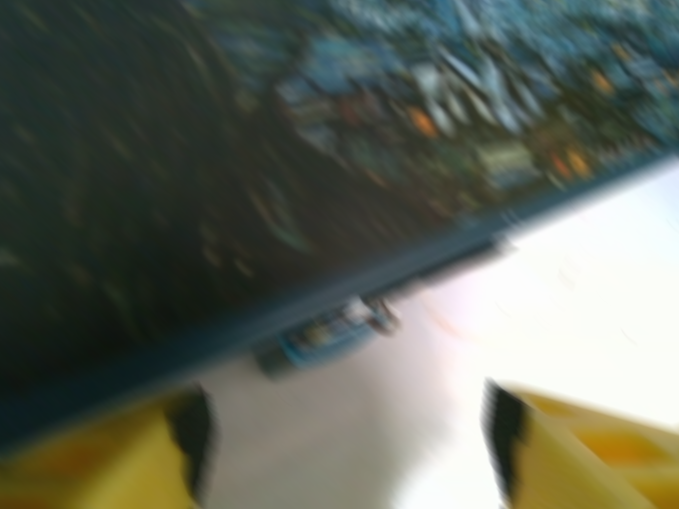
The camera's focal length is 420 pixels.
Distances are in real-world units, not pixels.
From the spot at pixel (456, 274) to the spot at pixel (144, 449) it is 4.0 inches.
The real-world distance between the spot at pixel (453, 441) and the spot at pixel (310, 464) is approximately 1.7 inches.
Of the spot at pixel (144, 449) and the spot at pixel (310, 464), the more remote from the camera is the spot at pixel (310, 464).
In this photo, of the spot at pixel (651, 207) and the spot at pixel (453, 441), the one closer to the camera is the spot at pixel (453, 441).
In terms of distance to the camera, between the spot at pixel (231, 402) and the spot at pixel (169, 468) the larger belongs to the spot at pixel (231, 402).
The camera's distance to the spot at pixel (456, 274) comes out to 5.3 inches.
